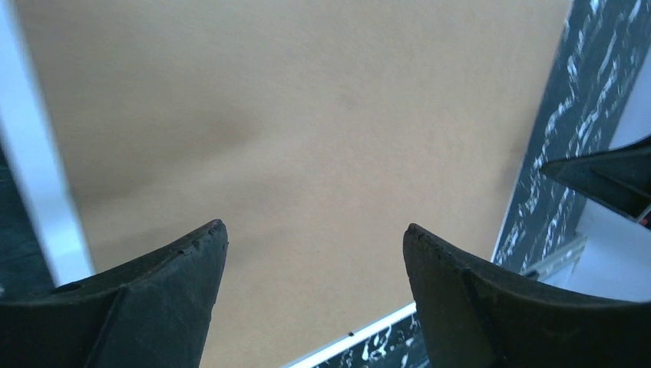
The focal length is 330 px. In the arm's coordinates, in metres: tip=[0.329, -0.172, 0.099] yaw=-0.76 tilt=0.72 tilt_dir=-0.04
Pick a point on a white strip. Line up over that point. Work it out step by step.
White strip: at (25, 134)
Spot straight below the gripper: (251, 175)
Error right in the picture ~ -0.099 m
Error up in the picture ~ 0.040 m
Picture right, in the arm's axes = (cos(yaw), sin(yaw)) = (cos(-0.76), sin(-0.76)) = (0.725, -0.689)
Picture up, in the arm's axes = (-sin(yaw), cos(yaw)) = (0.689, 0.725)
Move = error right * picture right + error up * picture up = -0.099 * (0.725, -0.689) + 0.040 * (0.689, 0.725) = (-0.044, 0.097) m
New position = tip + move = (0.329, -0.172) + (-0.044, 0.097) = (0.285, -0.075) m
Length of the move = sqrt((-0.044)**2 + 0.097**2) = 0.107 m
Lined up to begin with (within 0.02 m)? 0.107 >= 0.02, so no
